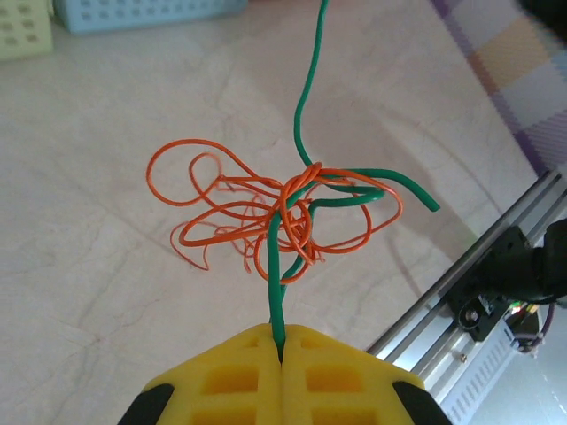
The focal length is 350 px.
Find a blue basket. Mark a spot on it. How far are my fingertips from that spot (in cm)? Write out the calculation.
Where the fingertips would meet: at (281, 345), depth ≈ 9.3 cm
Blue basket: at (83, 17), depth ≈ 29.8 cm
Ahead = object depth − fingertip depth = 29.8 − 9.3 = 20.5 cm
Right of the fingertips ≈ -16.9 cm
Down from the fingertips ≈ -20.5 cm
Distance = √(ahead² + right² + down²) = √(20.5² + (-16.9)² + (-20.5)²) = 33.6 cm
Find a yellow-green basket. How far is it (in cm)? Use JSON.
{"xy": [24, 18], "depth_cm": 25.4}
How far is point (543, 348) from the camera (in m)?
0.475
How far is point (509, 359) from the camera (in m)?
0.439
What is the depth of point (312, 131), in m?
0.405
